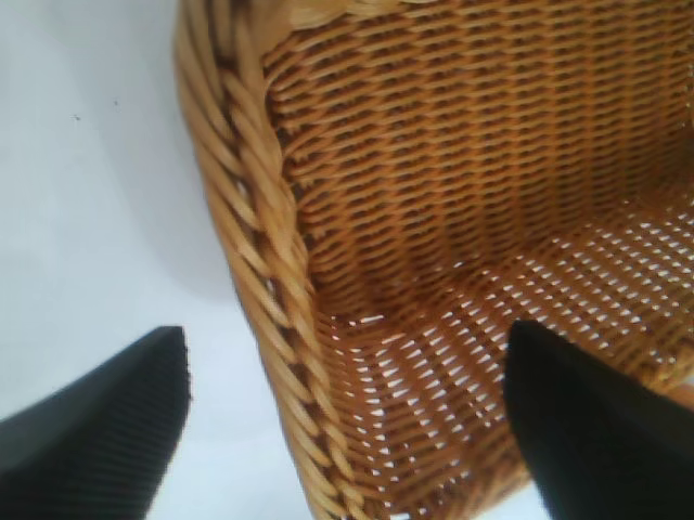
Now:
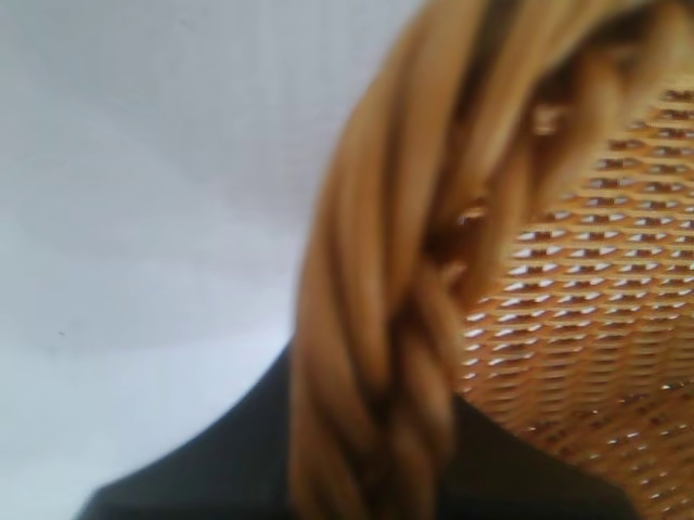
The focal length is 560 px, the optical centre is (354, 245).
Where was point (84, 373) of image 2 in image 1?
[139, 154]
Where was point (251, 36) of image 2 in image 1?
out of view
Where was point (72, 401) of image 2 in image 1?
[114, 179]
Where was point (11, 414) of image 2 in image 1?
[48, 162]
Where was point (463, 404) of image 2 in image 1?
on the gripper
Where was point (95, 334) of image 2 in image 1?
[170, 119]
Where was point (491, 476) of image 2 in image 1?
on the gripper
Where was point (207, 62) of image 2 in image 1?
out of view
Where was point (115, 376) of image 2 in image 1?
[166, 174]
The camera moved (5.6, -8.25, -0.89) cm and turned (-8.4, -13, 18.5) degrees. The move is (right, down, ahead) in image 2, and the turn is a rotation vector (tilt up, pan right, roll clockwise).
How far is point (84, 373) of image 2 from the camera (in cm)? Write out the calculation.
Same point in image 1: (139, 154)
Lens distortion: small
With the camera's turn undone = (139, 154) rotated by (8.4, 13, -18.5) degrees = (240, 128)
Parallax in y = 128 - 373 = -245 px
Pixels from centre = 128 - 245 = -117 px
Depth = (focal length * move down - pixels from centre * move ahead) / parallax = (560 * (-8.25) - (-117) * (-0.89)) / (-245) = (-4620 - 104.13) / (-245) = -4724.13 / (-245) = 19.3 cm
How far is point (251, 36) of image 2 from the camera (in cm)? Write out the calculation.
Same point in image 1: out of view, so can't triangulate
Depth by eye ≈ 18.3 cm
